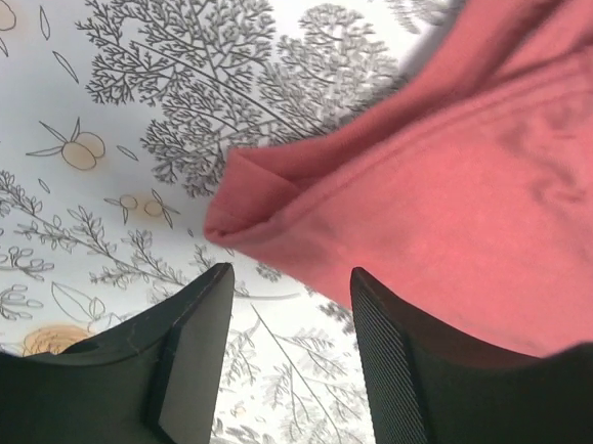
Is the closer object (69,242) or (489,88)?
(489,88)

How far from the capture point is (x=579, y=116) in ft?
0.451

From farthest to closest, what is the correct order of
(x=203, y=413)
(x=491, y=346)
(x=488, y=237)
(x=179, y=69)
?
1. (x=488, y=237)
2. (x=179, y=69)
3. (x=203, y=413)
4. (x=491, y=346)

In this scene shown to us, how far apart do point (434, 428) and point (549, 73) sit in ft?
0.386

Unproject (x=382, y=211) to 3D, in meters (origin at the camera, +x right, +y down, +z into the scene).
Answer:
(0.033, -0.004, 0.154)

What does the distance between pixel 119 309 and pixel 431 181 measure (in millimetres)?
140

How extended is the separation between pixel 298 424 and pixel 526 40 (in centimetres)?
22.8

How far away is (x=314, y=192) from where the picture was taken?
13.9cm

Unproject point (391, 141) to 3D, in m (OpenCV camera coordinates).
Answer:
(0.032, -0.027, 0.134)

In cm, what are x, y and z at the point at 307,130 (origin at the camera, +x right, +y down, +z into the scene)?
(0.4, -3.2, 14.0)

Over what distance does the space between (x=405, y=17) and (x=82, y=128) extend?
0.108m

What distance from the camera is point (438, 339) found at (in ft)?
0.264

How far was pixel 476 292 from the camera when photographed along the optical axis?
18.8 centimetres

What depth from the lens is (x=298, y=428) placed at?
9.70 inches

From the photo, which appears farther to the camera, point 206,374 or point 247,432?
point 247,432

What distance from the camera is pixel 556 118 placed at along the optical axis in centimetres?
13.7

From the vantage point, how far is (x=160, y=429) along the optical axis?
2.76 inches

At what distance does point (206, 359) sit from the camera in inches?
4.16

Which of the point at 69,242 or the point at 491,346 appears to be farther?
the point at 69,242

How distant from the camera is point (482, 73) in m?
0.129

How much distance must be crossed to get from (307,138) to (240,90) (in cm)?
2.8

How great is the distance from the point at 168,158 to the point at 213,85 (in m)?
0.030

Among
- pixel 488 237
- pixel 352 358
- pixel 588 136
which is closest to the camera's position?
pixel 588 136
